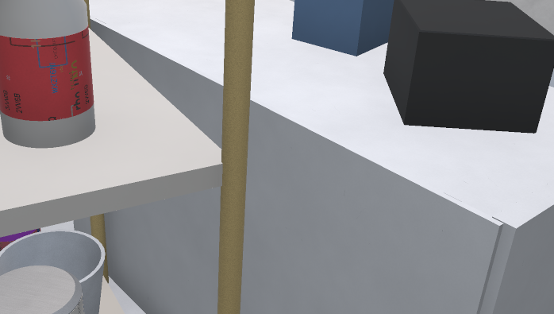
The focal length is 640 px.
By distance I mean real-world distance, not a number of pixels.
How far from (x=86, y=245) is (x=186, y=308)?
0.101 meters

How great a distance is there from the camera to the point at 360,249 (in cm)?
36.0

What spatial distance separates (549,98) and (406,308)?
0.194 m

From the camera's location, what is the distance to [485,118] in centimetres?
37.7

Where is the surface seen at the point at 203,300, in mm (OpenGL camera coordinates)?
(-59, -115, -517)

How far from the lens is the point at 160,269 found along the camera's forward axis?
56.2 centimetres

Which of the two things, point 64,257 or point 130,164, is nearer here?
point 130,164

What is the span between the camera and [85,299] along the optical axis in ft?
1.647

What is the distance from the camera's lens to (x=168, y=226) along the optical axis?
1.736 ft

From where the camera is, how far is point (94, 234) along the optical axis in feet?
2.019

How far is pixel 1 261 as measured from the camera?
51.3 centimetres

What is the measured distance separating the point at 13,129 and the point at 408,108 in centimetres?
21.6

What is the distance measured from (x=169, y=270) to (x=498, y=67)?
12.73 inches

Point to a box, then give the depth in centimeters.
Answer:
(468, 63), 36.2 centimeters

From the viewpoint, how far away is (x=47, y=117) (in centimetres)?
31.8

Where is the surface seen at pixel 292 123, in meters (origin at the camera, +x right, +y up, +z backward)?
(0.009, 0.020, -0.376)
